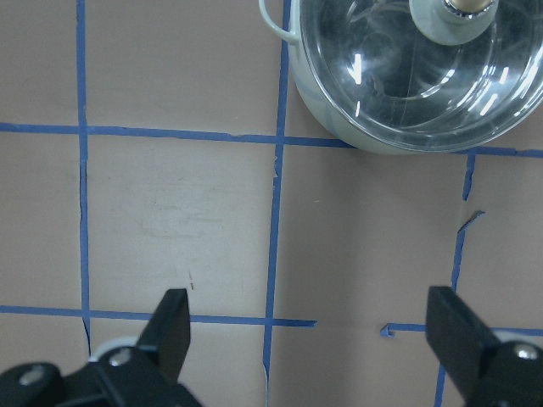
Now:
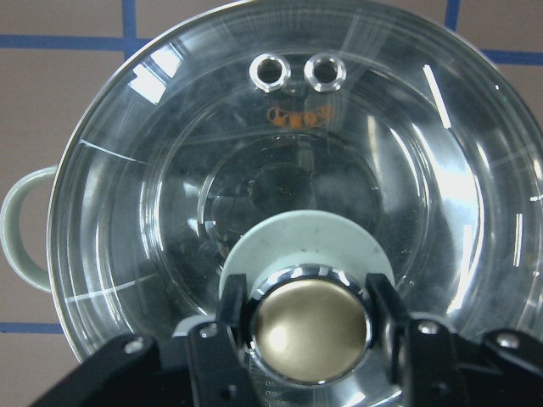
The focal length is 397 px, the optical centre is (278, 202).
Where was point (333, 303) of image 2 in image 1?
out of view
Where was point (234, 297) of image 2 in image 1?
moved
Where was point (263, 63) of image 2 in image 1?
out of view
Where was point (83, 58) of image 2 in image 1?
out of view
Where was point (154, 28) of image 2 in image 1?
out of view
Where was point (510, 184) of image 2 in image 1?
out of view
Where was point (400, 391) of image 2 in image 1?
on the gripper
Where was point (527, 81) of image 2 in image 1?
out of view
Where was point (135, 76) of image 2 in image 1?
out of view
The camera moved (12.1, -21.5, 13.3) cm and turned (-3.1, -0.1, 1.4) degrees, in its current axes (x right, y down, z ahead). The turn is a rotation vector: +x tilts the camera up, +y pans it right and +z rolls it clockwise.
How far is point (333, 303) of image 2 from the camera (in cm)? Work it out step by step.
Match in image 1: out of view, so can't triangulate
Depth by eye ≈ 13.0 cm
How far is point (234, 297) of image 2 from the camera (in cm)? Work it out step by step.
Match in image 1: it moved, so can't triangulate
Depth by eye ≈ 13.4 cm
